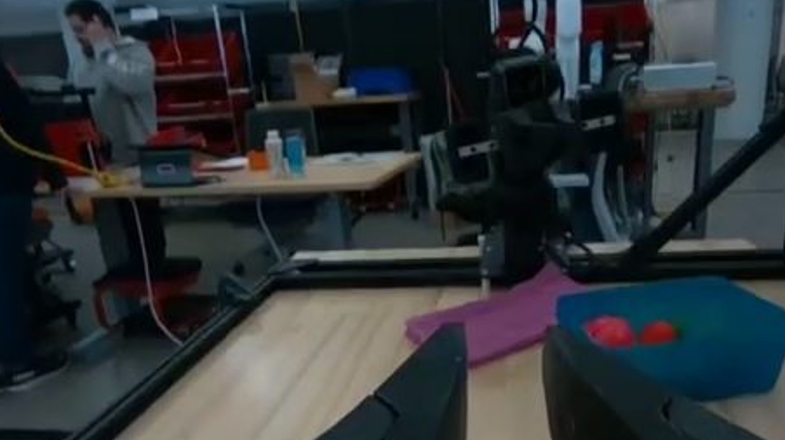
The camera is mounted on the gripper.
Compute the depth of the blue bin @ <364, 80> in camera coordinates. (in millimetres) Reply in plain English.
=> The blue bin @ <364, 80> is at a depth of 4615 mm.
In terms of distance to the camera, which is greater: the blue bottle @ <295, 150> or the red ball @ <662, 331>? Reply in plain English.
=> When the blue bottle @ <295, 150> and the red ball @ <662, 331> are compared by camera distance, the farther is the blue bottle.
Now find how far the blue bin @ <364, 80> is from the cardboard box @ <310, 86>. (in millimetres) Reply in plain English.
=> The blue bin @ <364, 80> lies at a distance from the cardboard box @ <310, 86> of about 435 mm.
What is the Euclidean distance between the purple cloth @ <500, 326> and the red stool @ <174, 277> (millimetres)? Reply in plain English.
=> The 3D distance between the purple cloth @ <500, 326> and the red stool @ <174, 277> comes to 2523 mm.
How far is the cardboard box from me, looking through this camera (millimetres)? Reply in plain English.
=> The camera is separated from the cardboard box by 4530 mm.
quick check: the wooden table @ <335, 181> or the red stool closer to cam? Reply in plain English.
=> Of the red stool and the wooden table @ <335, 181>, the one nearer the lens is the wooden table.
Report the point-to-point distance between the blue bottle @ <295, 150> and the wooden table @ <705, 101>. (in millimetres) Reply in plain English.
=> The Euclidean distance from the blue bottle @ <295, 150> to the wooden table @ <705, 101> measures 1678 mm.
